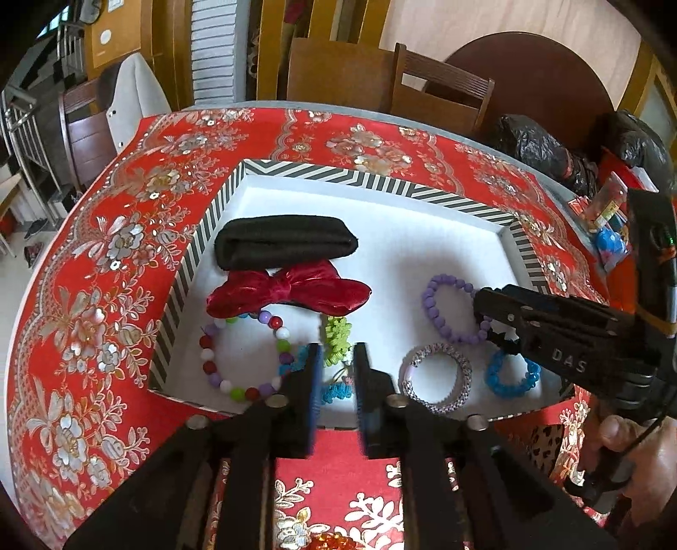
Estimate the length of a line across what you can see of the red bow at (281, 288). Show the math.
Actual size ≈ 10.6 cm
Edges: (215, 290), (369, 287)
Size in the image = sqrt((369 - 215)^2 + (290 - 287)^2) = 154 px
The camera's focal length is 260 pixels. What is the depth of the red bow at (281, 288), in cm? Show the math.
Depth = focal length * actual size / size in the image = 260 * 10.6 / 154 = 17.9 cm
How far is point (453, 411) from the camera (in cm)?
16.5
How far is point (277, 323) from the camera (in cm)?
17.7
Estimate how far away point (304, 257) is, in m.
0.192
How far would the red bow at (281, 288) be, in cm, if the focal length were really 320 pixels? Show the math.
Depth = focal length * actual size / size in the image = 320 * 10.6 / 154 = 22.0 cm
